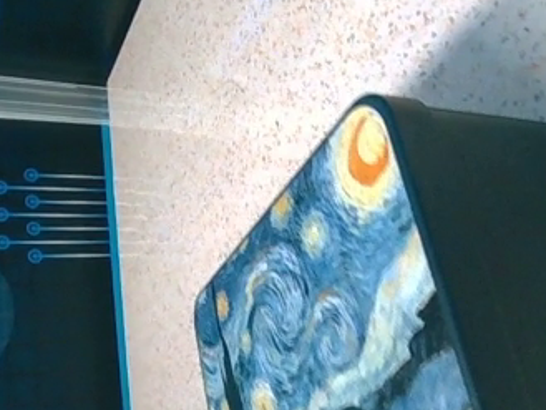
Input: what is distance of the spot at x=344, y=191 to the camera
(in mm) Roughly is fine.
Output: 198
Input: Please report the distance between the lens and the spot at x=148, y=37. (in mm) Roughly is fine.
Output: 682
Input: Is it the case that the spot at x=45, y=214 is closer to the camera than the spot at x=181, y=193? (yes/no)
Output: No
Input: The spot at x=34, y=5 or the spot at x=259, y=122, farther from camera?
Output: spot at x=34, y=5
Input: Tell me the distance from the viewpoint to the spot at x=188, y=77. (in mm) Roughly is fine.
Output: 564
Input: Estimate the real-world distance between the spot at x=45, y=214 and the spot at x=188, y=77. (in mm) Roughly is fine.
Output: 374
